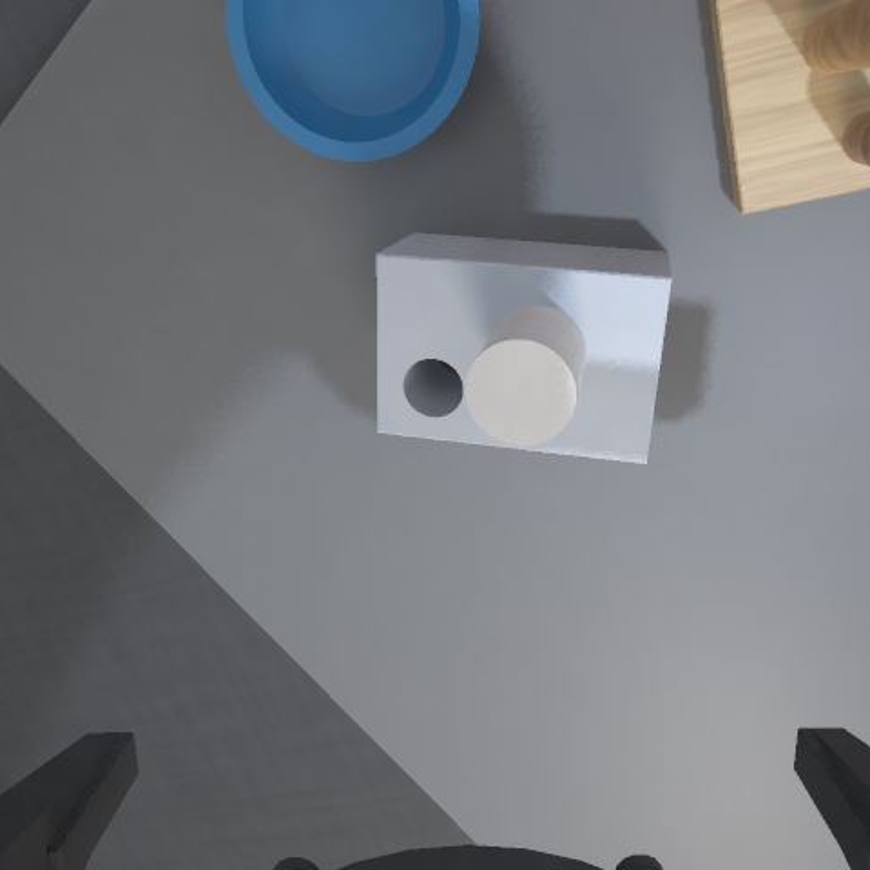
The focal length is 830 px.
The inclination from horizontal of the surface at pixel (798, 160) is 0 degrees.
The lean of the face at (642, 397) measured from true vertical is 90 degrees.
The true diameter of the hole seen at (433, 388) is 1.5 centimetres.
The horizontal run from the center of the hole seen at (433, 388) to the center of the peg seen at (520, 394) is 2.8 centimetres.
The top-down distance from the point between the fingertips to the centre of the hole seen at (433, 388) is 4.2 centimetres.
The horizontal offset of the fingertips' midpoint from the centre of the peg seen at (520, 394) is 4.5 centimetres.
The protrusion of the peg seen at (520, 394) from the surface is 3.1 centimetres.
